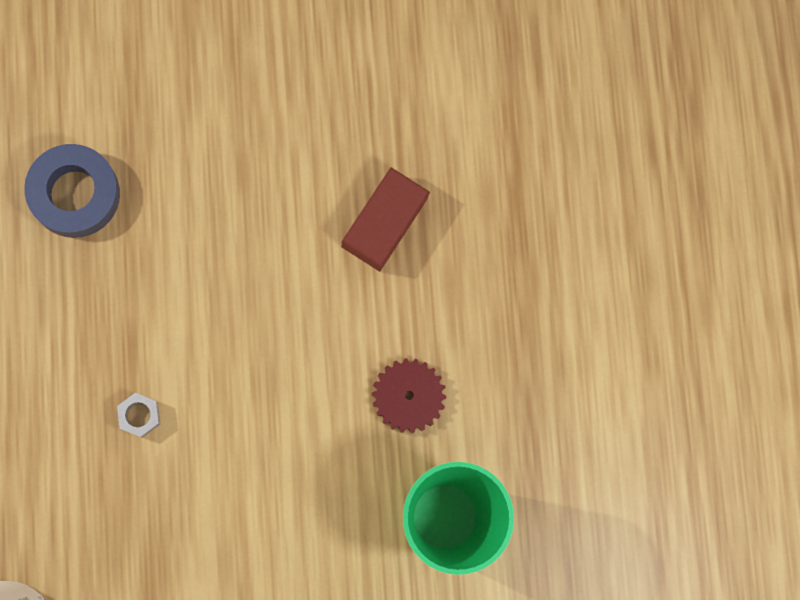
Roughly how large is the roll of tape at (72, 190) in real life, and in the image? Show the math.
True size ≈ 6.4 cm
Opposite edges: (39, 157), (106, 224)
Size in the image = √((106 - 39)² + (224 - 157)²) = 95 px
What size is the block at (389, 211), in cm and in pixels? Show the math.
True size ≈ 6.4 cm
Opposite edges: (359, 258), (410, 180)
Size in the image = √((410 - 359)² + (258 - 180)²) = 93 px
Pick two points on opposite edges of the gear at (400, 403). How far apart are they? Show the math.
True size ≈ 5.1 cm
Opposite edges: (382, 422), (435, 369)
Size in the image = √((435 - 382)² + (422 - 369)²) = 75 px
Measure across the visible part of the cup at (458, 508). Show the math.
True size ≈ 6.7 cm
Opposite edges: (458, 462), (458, 574)
Size in the image = 574 - 462 = 112 px
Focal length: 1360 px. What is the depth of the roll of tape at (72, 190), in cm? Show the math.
Depth = focal length · true size / size in the image = 1360 · 6.4 / 95 = 91.6 cm
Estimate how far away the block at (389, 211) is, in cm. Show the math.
Depth = focal length · true size / size in the image = 1360 · 6.4 / 93 = 93.6 cm
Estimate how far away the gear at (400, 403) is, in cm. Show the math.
Depth = focal length · true size / size in the image = 1360 · 5.1 / 75 = 92.5 cm
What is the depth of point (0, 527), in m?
0.899
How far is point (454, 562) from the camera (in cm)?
84.9
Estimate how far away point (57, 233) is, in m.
0.924
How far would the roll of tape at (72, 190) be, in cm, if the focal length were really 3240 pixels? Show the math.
Depth = focal length · true size / size in the image = 3240 · 6.4 / 95 = 218.3 cm
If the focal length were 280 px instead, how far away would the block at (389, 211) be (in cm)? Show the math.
Depth = focal length · true size / size in the image = 280 · 6.4 / 93 = 19.3 cm
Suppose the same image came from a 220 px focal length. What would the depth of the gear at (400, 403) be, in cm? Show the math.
Depth = focal length · true size / size in the image = 220 · 5.1 / 75 = 15.0 cm
